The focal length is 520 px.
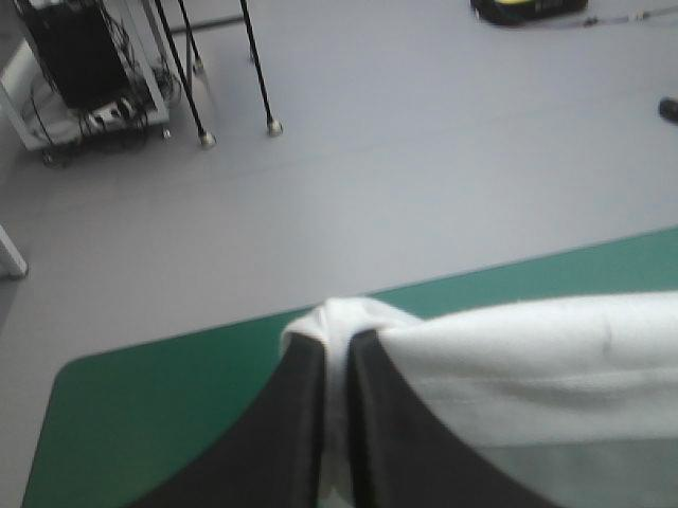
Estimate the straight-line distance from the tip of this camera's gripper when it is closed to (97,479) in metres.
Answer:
0.649

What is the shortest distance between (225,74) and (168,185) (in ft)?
4.055

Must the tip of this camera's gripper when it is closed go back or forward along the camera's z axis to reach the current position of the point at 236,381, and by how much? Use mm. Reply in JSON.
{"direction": "forward", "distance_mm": 594}

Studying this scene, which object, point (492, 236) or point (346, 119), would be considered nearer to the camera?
point (492, 236)

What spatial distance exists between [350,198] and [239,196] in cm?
56.0

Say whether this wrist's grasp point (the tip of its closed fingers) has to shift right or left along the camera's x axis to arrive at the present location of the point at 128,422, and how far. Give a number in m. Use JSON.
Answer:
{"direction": "left", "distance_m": 0.270}

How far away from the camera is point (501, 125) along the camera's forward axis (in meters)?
2.740

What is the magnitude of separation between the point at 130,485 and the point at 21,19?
2975 millimetres

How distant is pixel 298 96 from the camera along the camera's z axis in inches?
128.72

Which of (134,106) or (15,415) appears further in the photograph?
(134,106)

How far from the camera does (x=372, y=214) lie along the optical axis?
2349 millimetres

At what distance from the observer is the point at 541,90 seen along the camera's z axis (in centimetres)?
294.4

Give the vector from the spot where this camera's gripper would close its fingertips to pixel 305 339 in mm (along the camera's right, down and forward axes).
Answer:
(-8, -8, -12)

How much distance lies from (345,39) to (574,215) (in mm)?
2207

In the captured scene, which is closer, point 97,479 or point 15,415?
point 97,479

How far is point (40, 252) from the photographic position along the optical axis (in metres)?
2.449

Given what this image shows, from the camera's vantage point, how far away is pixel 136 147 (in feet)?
10.167

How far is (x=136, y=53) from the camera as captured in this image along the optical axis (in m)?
2.905

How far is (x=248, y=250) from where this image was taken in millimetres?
2283

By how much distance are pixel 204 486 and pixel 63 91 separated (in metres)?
3.501

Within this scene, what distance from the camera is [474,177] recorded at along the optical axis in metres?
2.452

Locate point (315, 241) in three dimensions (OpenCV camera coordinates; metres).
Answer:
(-0.084, 0.060, 2.261)

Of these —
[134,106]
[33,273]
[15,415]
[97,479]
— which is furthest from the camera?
[134,106]

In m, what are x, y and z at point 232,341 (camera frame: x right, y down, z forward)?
(-0.149, 0.166, 0.767)

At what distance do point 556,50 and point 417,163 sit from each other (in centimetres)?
138.3

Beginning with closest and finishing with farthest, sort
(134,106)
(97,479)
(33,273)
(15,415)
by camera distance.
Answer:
(97,479) → (15,415) → (33,273) → (134,106)

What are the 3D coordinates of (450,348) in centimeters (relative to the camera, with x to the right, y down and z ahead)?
(2.6, 2.7, 11.9)
